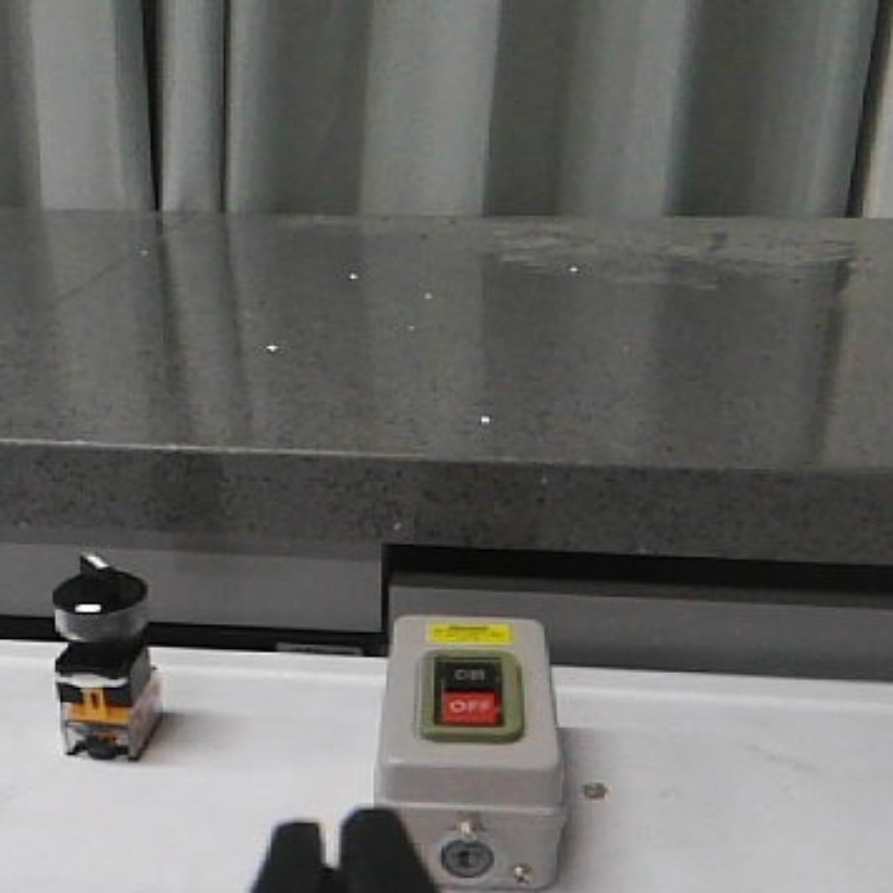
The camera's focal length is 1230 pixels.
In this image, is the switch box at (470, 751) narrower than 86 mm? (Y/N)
Y
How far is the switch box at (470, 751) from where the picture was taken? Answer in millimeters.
I'd estimate 384 mm.
